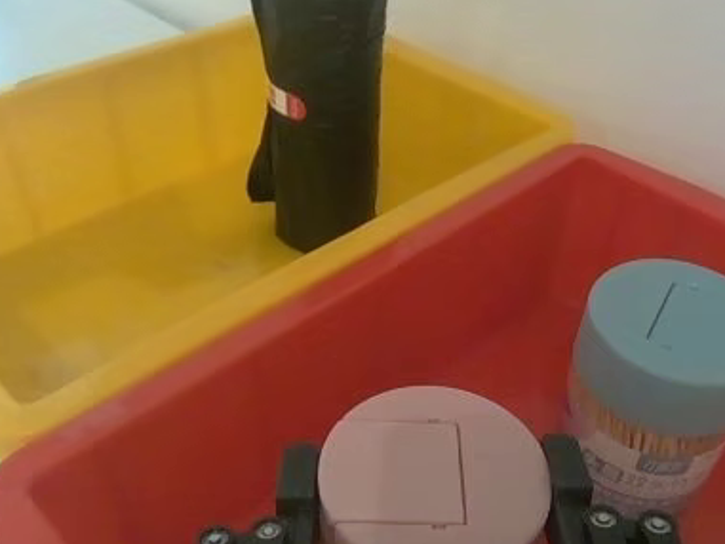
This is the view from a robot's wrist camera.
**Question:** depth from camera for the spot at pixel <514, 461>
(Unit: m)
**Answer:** 0.157 meters

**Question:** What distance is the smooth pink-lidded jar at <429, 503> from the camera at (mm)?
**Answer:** 152 millimeters

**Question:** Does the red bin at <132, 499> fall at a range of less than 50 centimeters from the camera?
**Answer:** yes

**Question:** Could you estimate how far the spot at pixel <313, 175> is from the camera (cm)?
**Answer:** 31.2 centimeters

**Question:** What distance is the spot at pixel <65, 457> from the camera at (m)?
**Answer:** 0.172 meters

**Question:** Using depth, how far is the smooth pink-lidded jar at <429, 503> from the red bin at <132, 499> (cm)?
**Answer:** 8.4 centimeters

